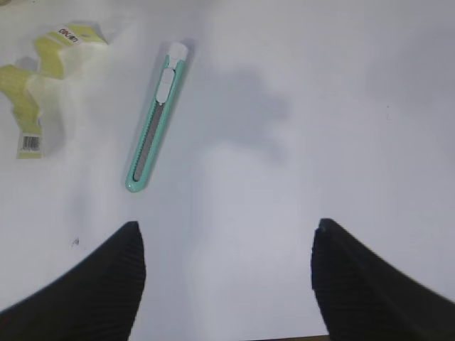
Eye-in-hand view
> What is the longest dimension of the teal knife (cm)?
That's around 12.6 cm.
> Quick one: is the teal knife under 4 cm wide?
yes
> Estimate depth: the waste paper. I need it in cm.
The waste paper sits about 27.7 cm away.
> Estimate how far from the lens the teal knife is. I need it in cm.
28.4 cm or so.
